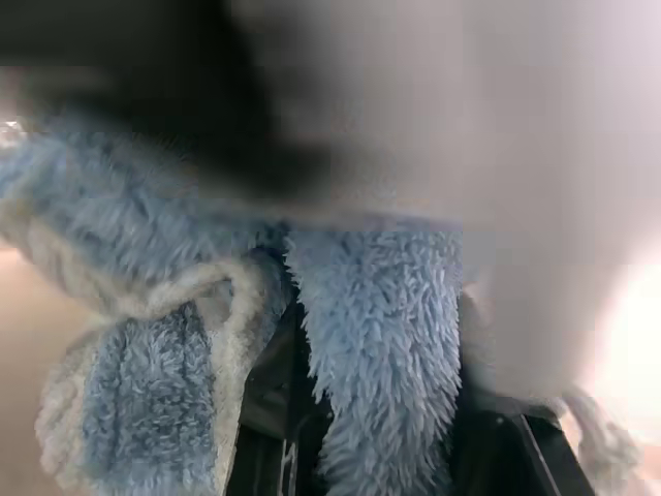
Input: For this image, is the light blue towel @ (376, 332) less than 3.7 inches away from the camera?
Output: Yep.
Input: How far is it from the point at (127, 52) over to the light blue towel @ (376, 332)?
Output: 2.8 inches.
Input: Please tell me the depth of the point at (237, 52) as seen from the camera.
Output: 3.2 inches.
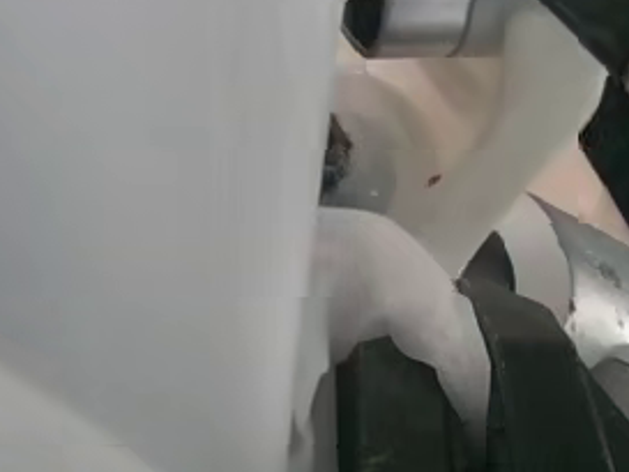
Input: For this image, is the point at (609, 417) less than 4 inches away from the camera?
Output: Yep.
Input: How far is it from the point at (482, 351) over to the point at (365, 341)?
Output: 0.4 inches.
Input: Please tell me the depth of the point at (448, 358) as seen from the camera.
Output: 2.9 inches.
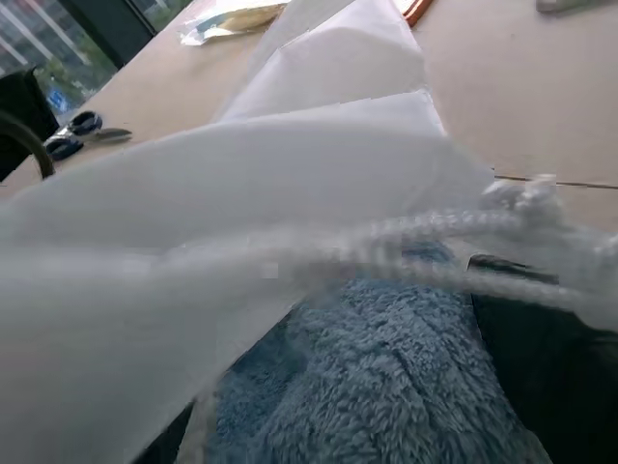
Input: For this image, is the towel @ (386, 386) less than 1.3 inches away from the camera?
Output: Nope.
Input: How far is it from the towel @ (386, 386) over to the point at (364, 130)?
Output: 2.7 inches.
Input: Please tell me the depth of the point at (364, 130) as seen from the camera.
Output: 4.3 inches.
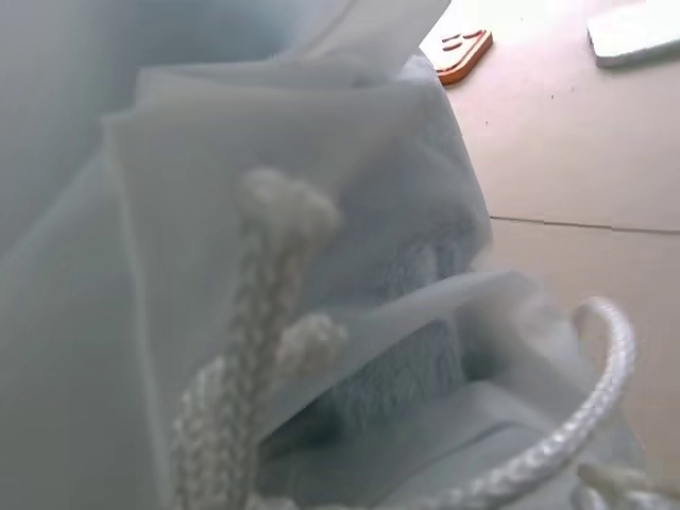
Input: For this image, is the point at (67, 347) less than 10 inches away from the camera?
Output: Yep.
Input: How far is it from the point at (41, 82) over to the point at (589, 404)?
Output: 8.5 inches.
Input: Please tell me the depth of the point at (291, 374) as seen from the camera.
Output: 3.3 inches.
